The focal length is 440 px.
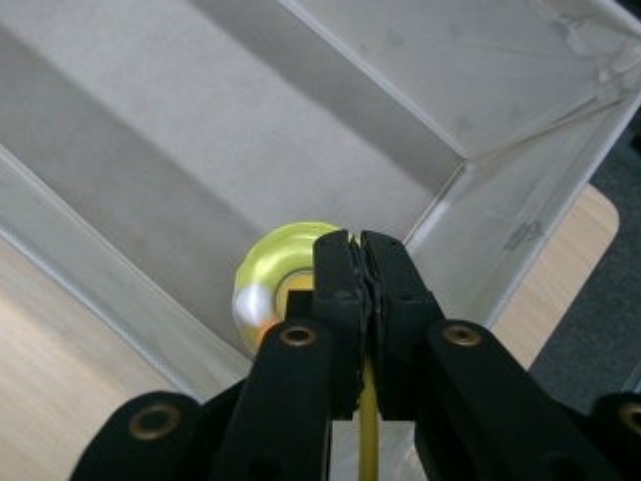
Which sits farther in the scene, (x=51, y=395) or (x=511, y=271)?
(x=51, y=395)

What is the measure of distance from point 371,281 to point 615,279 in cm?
126.5

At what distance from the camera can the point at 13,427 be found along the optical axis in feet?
1.10

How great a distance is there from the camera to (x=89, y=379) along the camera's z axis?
0.35 metres

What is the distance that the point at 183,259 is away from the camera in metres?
0.36

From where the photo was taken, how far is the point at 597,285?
3.626ft

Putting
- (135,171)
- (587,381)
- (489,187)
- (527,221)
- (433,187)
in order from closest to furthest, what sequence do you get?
(527,221) → (489,187) → (135,171) → (433,187) → (587,381)

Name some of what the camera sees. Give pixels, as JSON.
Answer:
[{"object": "thin yellow strap", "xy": [369, 415]}]

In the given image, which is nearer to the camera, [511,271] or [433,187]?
[511,271]

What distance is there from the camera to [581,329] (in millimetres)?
1086

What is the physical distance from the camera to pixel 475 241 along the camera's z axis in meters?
0.27

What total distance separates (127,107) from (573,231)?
1.390ft

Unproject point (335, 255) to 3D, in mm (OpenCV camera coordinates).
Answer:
(4, 4, 107)

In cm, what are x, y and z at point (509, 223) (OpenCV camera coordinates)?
(10.5, -0.9, 24.1)

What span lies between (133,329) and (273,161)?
234 mm

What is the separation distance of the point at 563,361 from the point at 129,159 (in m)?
1.10

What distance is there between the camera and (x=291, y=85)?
0.39 m

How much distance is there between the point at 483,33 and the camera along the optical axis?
0.943 ft
